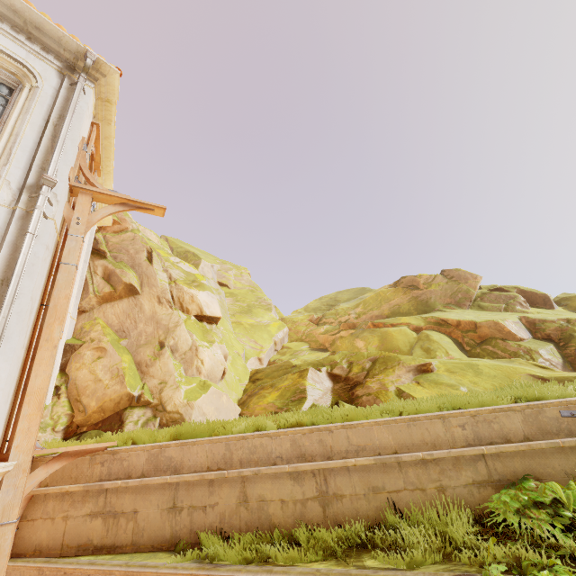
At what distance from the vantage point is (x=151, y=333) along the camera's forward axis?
9.38 meters

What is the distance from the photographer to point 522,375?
26.9ft

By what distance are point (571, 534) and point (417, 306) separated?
13.4 meters

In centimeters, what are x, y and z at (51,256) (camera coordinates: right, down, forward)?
(-449, -59, 547)

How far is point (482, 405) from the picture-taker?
5.01m

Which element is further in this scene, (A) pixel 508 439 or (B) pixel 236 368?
(B) pixel 236 368

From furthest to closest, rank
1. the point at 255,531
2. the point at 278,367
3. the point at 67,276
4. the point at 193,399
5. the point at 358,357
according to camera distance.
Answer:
the point at 278,367, the point at 358,357, the point at 193,399, the point at 67,276, the point at 255,531

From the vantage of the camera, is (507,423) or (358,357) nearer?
(507,423)

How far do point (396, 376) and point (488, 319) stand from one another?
6.61 meters

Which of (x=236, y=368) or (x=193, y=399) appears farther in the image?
(x=236, y=368)

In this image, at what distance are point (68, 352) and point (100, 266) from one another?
3354 mm

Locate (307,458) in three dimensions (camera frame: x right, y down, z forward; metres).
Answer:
(0.33, 2.91, 4.91)

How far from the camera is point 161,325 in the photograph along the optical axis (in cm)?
955

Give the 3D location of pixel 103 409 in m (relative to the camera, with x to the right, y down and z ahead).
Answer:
(-5.08, 3.34, 7.95)

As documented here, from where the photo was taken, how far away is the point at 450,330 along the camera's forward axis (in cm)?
1273

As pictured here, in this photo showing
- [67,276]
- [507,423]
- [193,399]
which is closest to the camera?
[507,423]

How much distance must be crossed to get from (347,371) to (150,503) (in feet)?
20.7

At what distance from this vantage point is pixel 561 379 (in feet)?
25.5

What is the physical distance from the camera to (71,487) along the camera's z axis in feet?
17.4

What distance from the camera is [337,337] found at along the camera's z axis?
1572 centimetres

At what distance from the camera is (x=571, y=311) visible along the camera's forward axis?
15.1 m

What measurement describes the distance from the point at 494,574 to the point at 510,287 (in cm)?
1747

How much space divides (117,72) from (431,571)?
10937 millimetres
